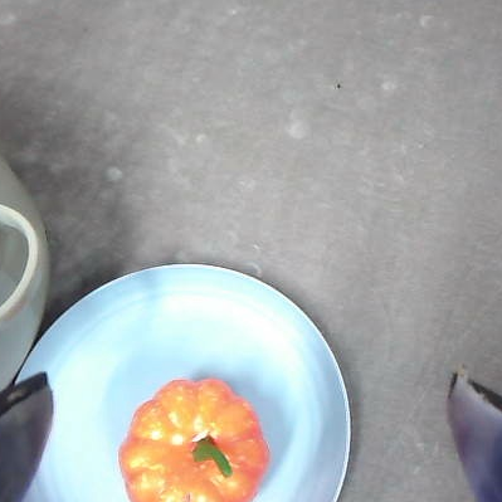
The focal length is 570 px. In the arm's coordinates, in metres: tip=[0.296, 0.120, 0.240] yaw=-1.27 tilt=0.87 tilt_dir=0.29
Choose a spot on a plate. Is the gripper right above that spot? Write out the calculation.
Plate: pixel (256, 357)
Going straight down, the gripper lands at: (241, 497)
Gap right in the image ~ 0.008 m
Gap up in the image ~ 0.090 m
Image right, in the arm's axes = (cos(yaw), sin(yaw)) = (cos(-1.27), sin(-1.27)) = (0.296, -0.955)
Image up, in the arm's axes = (-sin(yaw), cos(yaw)) = (0.955, 0.296)
Move = gap right * image right + gap up * image up = 0.008 * (0.296, -0.955) + 0.090 * (0.955, 0.296) = (0.088, 0.019) m
Goal = tip + move = (0.296, 0.120) + (0.088, 0.019) = (0.384, 0.139) m
Distance to move = sqrt(0.088**2 + 0.019**2) = 0.090 m
Lined up (within 0.02 m)? 0.090 >= 0.02, so no
